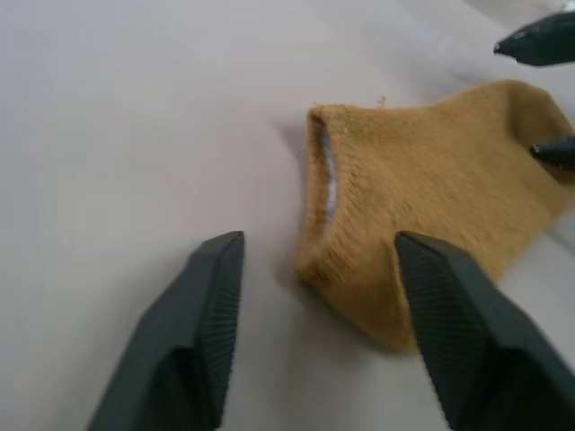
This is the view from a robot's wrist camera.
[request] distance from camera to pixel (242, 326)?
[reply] 8.9 centimetres
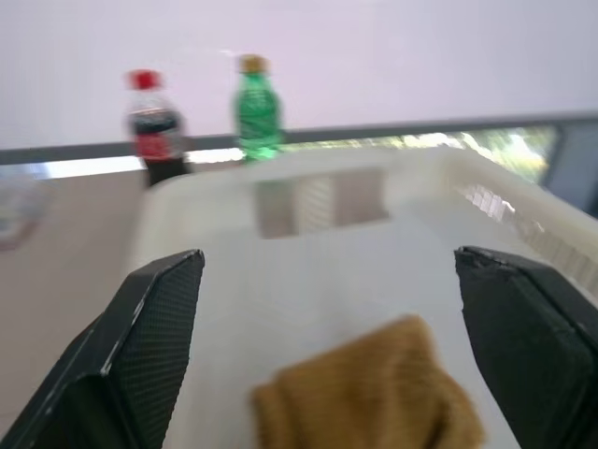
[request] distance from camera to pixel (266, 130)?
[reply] 46.6 centimetres
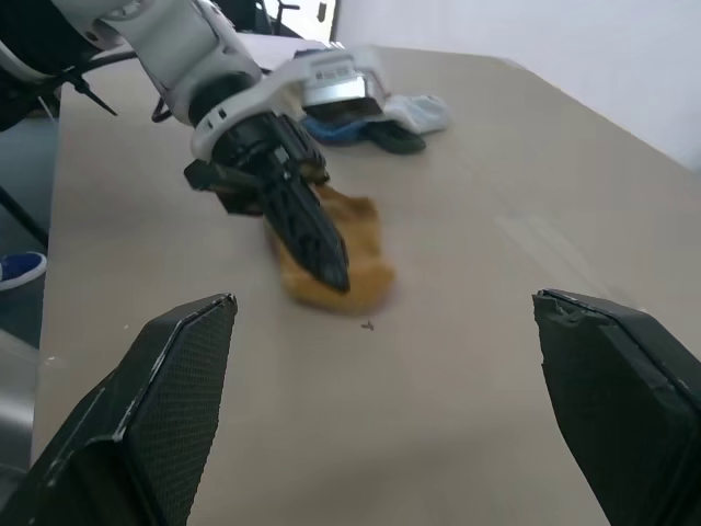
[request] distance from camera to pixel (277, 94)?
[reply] 23.2 centimetres
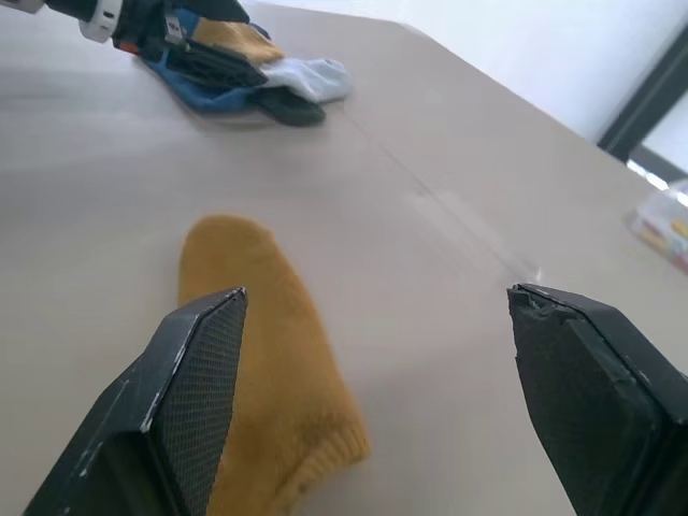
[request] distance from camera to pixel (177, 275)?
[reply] 22.5 centimetres
